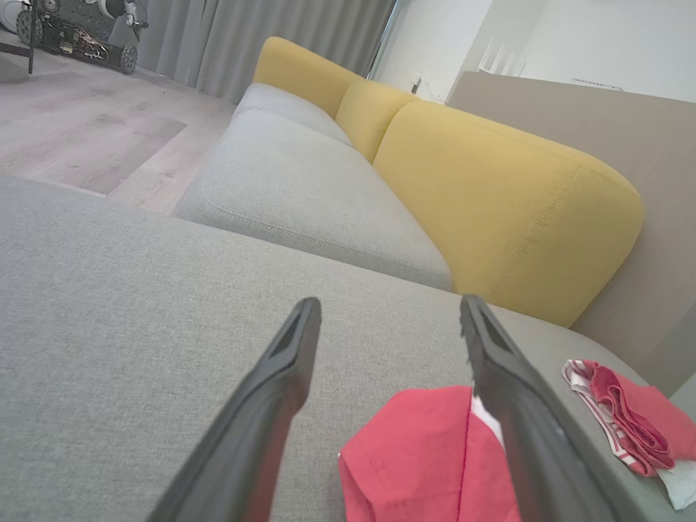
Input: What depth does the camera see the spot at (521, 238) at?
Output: approximately 68.5 cm
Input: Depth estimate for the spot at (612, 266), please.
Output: approximately 72.0 cm
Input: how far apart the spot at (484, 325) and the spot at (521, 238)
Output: approximately 68.1 cm
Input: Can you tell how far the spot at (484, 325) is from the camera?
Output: approximately 8.5 cm
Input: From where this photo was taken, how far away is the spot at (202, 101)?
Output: approximately 298.6 cm
